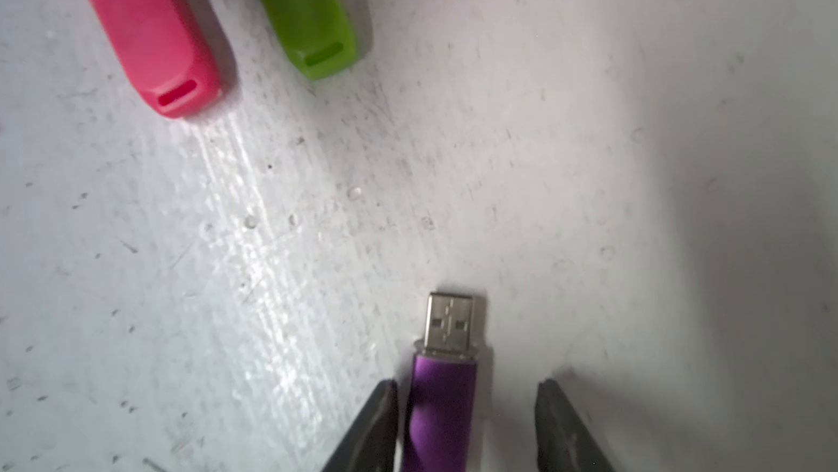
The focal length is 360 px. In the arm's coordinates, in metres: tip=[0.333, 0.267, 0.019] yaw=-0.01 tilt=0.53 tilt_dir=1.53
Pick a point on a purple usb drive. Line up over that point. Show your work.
Purple usb drive: pixel (439, 410)
Spot straight below the gripper: (468, 400)
Offset right in the image: about -0.007 m
Offset up in the image: about -0.001 m
Image right, in the arm's axes = (cos(yaw), sin(yaw)) = (cos(-0.01), sin(-0.01)) = (1.000, -0.010)
Image up, in the arm's axes = (-sin(yaw), cos(yaw)) = (0.010, 1.000)
Move = offset right * image right + offset up * image up = -0.007 * (1.000, -0.010) + (-0.001) * (0.010, 1.000) = (-0.007, -0.001) m
Target = tip + move = (0.333, 0.267) + (-0.007, -0.001) = (0.326, 0.266) m
Length of the move = sqrt((-0.007)^2 + (-0.001)^2) = 0.007 m
Already lined up (within 0.02 m)? 0.007 < 0.02, so yes
